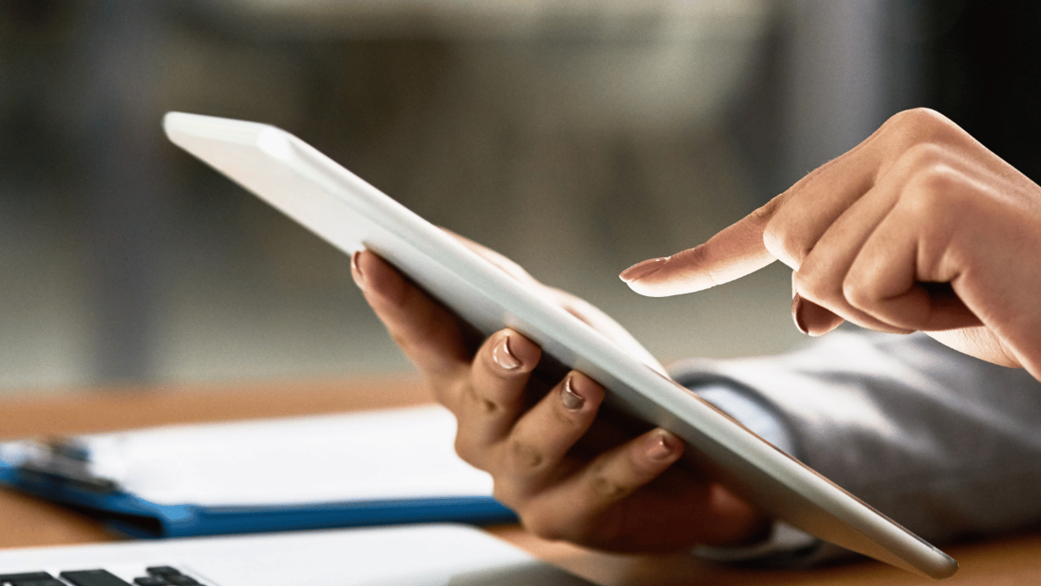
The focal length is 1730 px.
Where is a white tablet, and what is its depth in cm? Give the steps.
Pixel: (541, 323)
Edge pixels: (170, 113), (943, 577)
Apparent size = √((943 - 170)² + (577 - 113)²) = 902 px
Physical size ≈ 26.9 cm
Depth = focal length · physical size / apparent size = 1730 · 26.9 / 902 = 51.6 cm
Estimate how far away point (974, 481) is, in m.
0.735
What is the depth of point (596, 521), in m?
0.635
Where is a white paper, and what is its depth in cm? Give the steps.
Pixel: (292, 458)
Edge pixels: (92, 465), (485, 473)
Apparent size = √((485 - 92)² + (473 - 465)²) = 393 px
Physical size ≈ 17.5 cm
Depth = focal length · physical size / apparent size = 1730 · 17.5 / 393 = 77.0 cm
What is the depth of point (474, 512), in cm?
74.1
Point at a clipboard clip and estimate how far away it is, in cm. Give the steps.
Pixel: (62, 464)
Edge pixels: (24, 448), (115, 484)
Apparent size = √((115 - 24)² + (484 - 448)²) = 98 px
Physical size ≈ 4.3 cm
Depth = focal length · physical size / apparent size = 1730 · 4.3 / 98 = 75.9 cm
